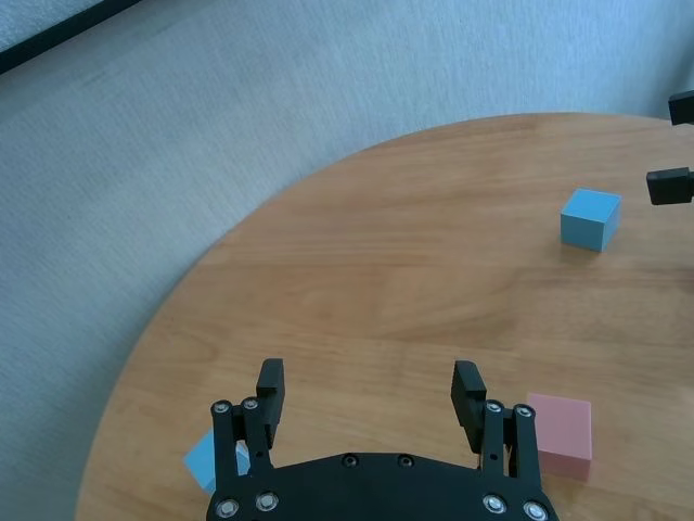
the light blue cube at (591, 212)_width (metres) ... 0.043
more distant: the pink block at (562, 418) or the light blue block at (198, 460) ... light blue block
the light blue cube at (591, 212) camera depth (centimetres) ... 29.9
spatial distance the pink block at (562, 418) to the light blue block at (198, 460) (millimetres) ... 216
